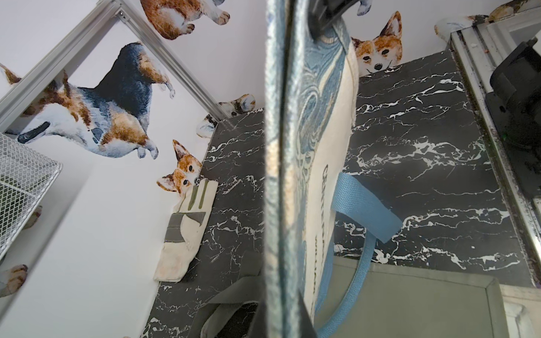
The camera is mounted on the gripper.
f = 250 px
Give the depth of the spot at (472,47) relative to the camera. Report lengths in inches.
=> The depth is 20.4 in.
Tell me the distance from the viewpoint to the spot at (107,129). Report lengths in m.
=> Roughly 0.610 m from the viewpoint.
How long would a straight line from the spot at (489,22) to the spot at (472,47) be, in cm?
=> They're about 8.1 cm apart.
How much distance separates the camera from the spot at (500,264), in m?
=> It's about 0.329 m away.
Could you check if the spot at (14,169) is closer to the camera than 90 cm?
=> yes
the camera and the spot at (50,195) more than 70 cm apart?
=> no
